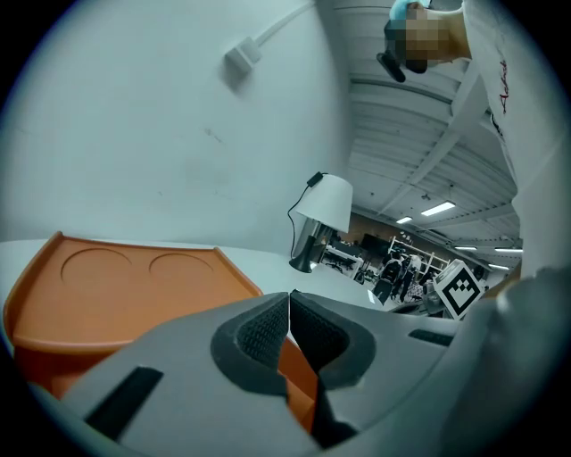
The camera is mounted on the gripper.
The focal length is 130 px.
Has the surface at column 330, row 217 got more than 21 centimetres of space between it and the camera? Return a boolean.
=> True
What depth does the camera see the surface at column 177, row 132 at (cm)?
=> 22.4
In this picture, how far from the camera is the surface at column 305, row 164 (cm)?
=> 80.9
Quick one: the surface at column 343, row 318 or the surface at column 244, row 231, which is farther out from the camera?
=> surface at column 244, row 231
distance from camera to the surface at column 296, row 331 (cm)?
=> 9.0
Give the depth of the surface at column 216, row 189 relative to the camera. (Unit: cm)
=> 38.1
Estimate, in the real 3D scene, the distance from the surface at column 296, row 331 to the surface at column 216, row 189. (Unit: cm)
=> 41.9
